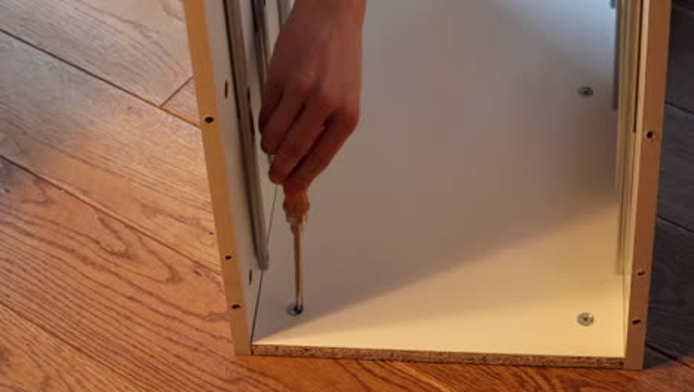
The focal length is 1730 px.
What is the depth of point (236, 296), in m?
1.639
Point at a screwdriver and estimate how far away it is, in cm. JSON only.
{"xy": [297, 229], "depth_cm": 166.0}
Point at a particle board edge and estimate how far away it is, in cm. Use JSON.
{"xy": [438, 357], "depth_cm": 168.3}
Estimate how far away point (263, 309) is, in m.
1.719
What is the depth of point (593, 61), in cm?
196.4
